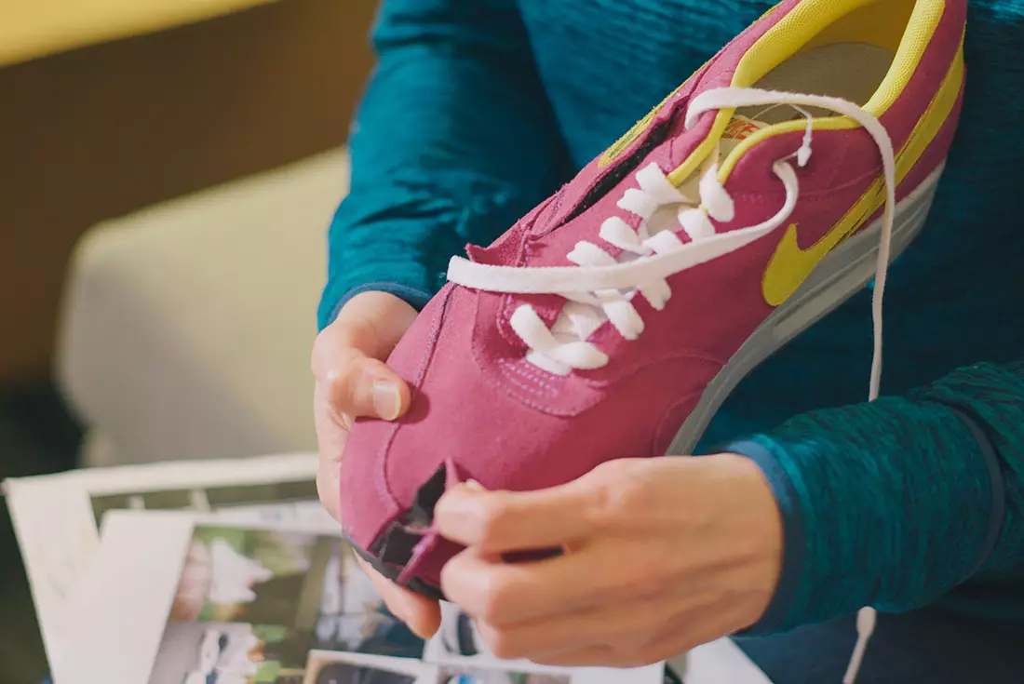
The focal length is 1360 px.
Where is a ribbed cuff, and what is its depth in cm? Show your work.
Location: (788, 530)
Edges: (766, 438), (785, 621)
Size in pixels = sqrt((785 - 766)^2 + (621 - 438)^2) = 184 px
Physical size: about 6.7 cm
Depth = focal length * physical size / size in pixels = 1360 * 6.7 / 184 = 49.5 cm
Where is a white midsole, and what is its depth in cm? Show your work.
Location: (811, 305)
Edges: (669, 447), (942, 170)
Size in pixels = sqrt((942 - 669)^2 + (447 - 170)^2) = 389 px
Physical size: about 16.7 cm
Depth = focal length * physical size / size in pixels = 1360 * 16.7 / 389 = 58.4 cm
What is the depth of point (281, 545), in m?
0.72
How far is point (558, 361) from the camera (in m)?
0.52
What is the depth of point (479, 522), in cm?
47.0
